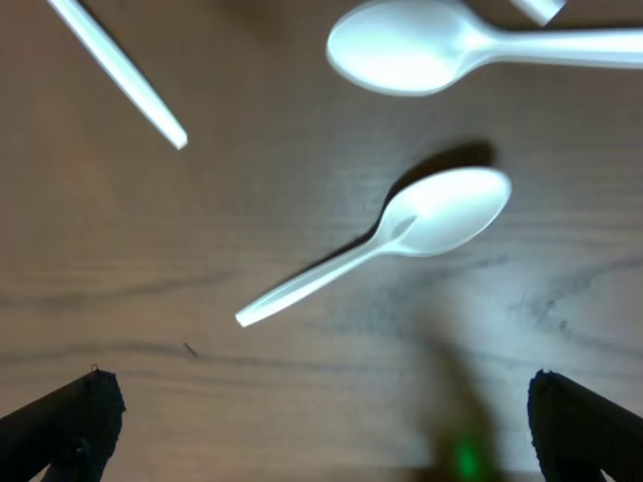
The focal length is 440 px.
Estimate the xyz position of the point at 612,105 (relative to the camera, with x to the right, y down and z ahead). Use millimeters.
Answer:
(121, -56, 179)

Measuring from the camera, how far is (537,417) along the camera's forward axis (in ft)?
0.300

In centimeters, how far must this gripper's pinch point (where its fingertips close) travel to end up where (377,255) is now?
13.8

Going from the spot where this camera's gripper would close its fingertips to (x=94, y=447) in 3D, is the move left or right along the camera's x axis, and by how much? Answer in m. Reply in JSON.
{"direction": "left", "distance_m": 0.044}

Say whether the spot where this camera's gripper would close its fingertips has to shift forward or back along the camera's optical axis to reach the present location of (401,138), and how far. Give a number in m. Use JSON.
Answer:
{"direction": "forward", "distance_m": 0.104}

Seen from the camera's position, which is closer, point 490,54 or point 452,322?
point 490,54

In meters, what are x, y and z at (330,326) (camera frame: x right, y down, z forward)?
(0.005, 0.049, 0.253)

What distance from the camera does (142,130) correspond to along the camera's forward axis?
0.218 meters

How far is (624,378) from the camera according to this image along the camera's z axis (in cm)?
23.6

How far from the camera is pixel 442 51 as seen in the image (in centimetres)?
18.0

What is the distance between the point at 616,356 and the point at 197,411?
10.37 inches

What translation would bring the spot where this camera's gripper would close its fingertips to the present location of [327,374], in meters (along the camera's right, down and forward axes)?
(0.005, 0.049, 0.175)

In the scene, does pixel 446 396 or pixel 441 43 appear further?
pixel 446 396

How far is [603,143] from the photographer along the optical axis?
18.6 centimetres

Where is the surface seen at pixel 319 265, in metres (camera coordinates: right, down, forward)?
(-0.001, 0.013, 0.236)

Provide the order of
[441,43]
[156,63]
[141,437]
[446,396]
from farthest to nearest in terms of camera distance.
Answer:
[141,437]
[446,396]
[156,63]
[441,43]

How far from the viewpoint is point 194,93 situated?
0.206 m

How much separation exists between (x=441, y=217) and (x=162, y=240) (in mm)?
152

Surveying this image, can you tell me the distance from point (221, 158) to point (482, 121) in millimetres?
124

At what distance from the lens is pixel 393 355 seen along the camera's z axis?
25.5 centimetres

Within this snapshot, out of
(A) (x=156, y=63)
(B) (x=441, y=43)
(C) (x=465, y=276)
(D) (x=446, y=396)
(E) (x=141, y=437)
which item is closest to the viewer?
(B) (x=441, y=43)

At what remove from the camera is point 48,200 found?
247 mm

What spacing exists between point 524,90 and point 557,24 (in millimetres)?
26

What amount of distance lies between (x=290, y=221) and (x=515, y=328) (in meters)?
0.134

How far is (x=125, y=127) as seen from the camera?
21.9 centimetres

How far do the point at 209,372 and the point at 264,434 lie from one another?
0.063 meters

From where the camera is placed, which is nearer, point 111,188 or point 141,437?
point 111,188
